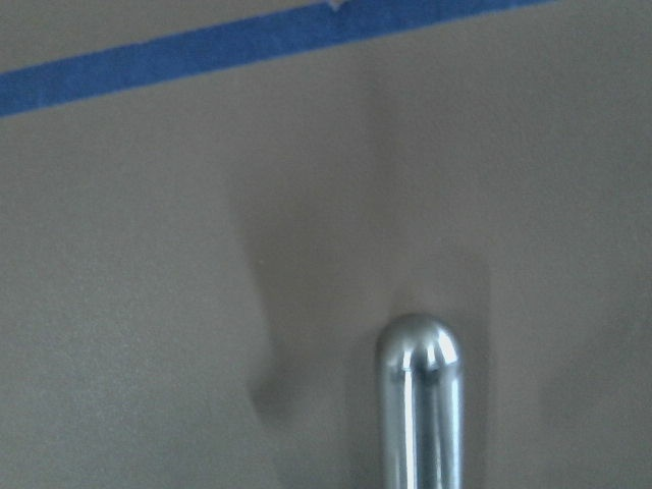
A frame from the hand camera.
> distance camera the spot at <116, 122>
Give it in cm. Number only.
12.1
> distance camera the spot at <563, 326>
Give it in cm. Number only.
14.4
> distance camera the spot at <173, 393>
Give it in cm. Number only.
15.2
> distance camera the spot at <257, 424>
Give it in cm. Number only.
15.7
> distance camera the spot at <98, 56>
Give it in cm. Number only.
11.5
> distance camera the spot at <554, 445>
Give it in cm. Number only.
16.2
